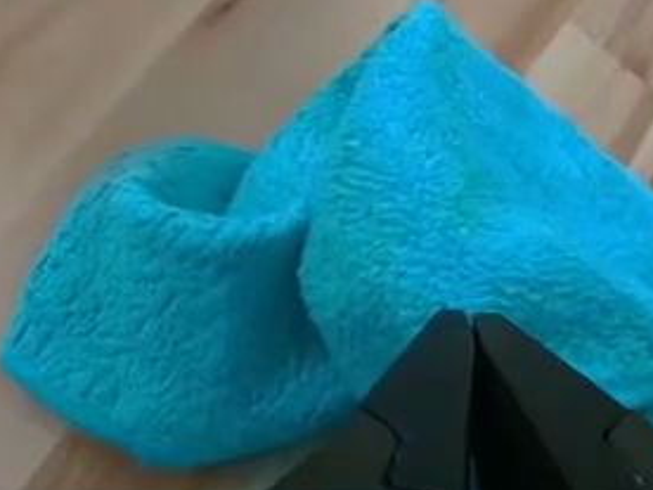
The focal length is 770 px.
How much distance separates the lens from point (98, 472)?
195 millimetres

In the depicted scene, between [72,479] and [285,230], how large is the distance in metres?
0.08

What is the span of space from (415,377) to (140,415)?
11.7 cm

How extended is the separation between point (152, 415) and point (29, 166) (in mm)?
74

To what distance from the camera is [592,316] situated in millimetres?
153

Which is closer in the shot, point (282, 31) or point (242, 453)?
point (242, 453)

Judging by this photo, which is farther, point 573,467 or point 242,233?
point 242,233

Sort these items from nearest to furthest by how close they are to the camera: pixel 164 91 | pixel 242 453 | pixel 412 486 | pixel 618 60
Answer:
pixel 412 486 < pixel 242 453 < pixel 164 91 < pixel 618 60

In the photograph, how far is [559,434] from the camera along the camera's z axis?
0.07m

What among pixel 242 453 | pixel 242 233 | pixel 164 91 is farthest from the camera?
pixel 164 91

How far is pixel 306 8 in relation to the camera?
0.23m

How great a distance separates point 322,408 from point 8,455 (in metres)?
0.07

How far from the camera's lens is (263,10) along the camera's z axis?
9.03 inches

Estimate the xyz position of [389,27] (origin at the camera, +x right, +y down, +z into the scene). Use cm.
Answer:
(2.0, -6.7, 23.2)

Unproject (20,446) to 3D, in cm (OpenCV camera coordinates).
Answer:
(-7.2, 4.8, 19.3)

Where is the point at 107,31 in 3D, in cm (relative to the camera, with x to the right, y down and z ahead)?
(-6.0, -5.9, 21.8)

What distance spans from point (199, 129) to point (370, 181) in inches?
2.94

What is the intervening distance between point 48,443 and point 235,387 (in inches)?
1.96

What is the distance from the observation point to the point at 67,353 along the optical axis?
185 mm

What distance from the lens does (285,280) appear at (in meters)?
0.18

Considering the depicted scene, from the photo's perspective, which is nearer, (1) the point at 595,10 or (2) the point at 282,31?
(2) the point at 282,31

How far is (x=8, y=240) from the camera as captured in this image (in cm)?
20.2

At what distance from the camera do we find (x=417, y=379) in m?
0.08
